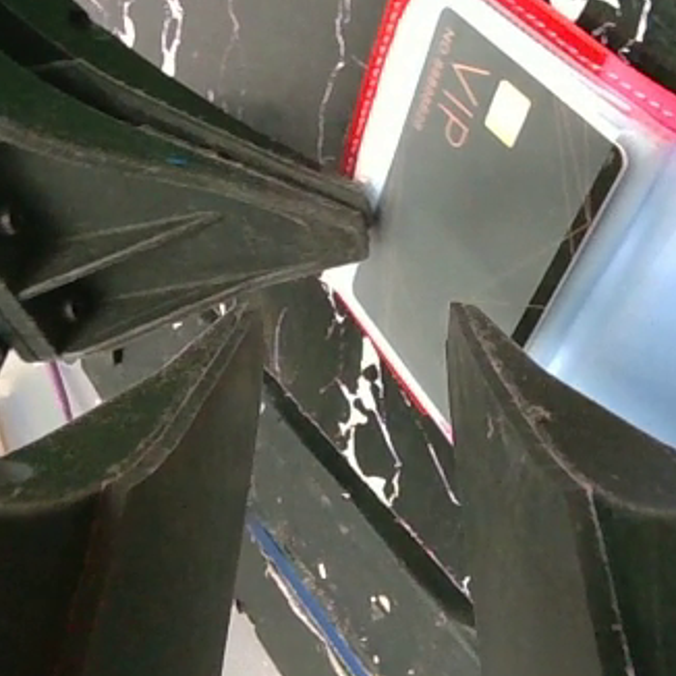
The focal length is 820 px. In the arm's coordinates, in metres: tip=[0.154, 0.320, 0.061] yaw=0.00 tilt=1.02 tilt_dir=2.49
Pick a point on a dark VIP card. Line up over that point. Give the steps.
Dark VIP card: at (500, 179)
Where the gripper would land: (495, 279)
Gap right in the picture ≈ -0.001 m
Gap up in the picture ≈ 0.022 m
Picture right, in the arm's axes = (cos(yaw), sin(yaw)) = (cos(0.00), sin(0.00)) = (1.000, 0.000)
Picture up, in the arm's axes = (-sin(yaw), cos(yaw)) = (0.000, 1.000)
Move = gap right × picture right + gap up × picture up = -0.001 × (1.000, 0.000) + 0.022 × (0.000, 1.000) = (-0.001, 0.022) m
Goal = tip + move = (0.154, 0.320) + (-0.001, 0.022) = (0.153, 0.342) m
Distance to move = √((-0.001)² + 0.022²) = 0.022 m
Already lined up (within 0.02 m)? 0.022 ≥ 0.02, so no
